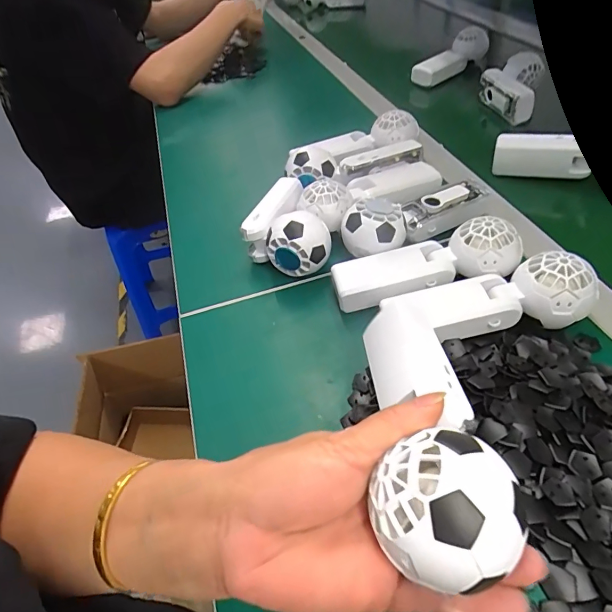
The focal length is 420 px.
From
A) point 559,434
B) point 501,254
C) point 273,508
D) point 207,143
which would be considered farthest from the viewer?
point 207,143

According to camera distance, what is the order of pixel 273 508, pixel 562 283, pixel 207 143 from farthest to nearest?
pixel 207 143, pixel 562 283, pixel 273 508

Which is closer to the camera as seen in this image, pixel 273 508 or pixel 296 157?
pixel 273 508

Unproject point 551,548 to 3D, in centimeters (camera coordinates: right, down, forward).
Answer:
(14.5, 14.4, 24.7)

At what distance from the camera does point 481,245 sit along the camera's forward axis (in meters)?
0.37

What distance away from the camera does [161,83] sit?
0.80 metres

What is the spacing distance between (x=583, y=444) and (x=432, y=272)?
171 mm

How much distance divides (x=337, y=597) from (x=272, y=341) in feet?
0.79

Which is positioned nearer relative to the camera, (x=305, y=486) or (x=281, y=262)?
(x=305, y=486)

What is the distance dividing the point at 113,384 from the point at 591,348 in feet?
3.06

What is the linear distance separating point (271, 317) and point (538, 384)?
0.23 meters

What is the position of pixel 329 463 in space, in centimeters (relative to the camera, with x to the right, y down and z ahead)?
(1.0, 6.6, 17.7)

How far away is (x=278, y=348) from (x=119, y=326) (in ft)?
4.19

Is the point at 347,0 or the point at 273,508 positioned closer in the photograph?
the point at 273,508

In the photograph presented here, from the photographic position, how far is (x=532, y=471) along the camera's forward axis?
27.1 centimetres

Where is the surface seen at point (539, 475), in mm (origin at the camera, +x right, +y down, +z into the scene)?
(150, 109, 269)

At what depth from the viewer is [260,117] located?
84.2 cm

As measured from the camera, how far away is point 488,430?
0.940 ft

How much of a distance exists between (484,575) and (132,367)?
92.1 centimetres

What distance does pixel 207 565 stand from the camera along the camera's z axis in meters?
0.17

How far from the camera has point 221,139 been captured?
794 mm

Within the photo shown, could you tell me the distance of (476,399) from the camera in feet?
0.98

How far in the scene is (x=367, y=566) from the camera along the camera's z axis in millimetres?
182
